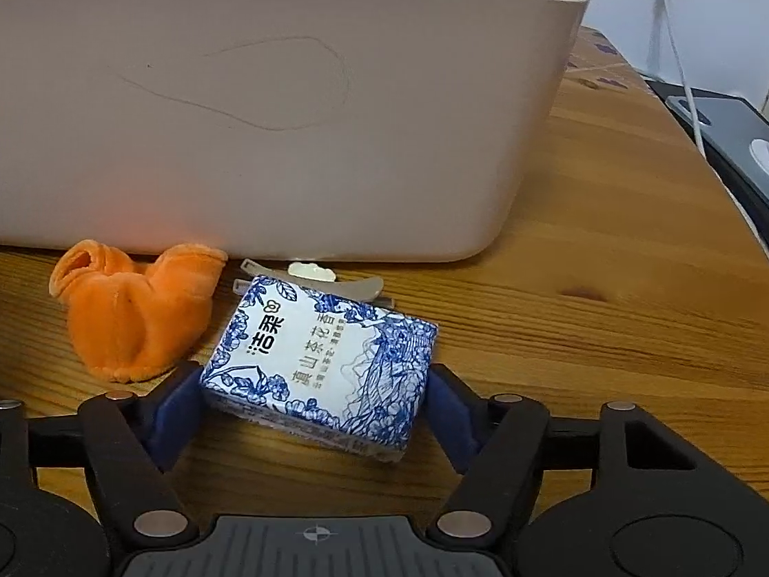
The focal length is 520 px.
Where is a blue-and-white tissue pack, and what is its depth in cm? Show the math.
Pixel: (332, 369)
Edges: (222, 336), (422, 396)
Span in the image = √((422 - 222)² + (396 - 336)²) = 209 px
Actual span ≈ 5.7 cm
Depth = focal length × actual span / span in the image = 520 × 5.7 / 209 = 14.2 cm
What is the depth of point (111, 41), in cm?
13.0
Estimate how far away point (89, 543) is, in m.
0.05
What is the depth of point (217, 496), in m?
0.14
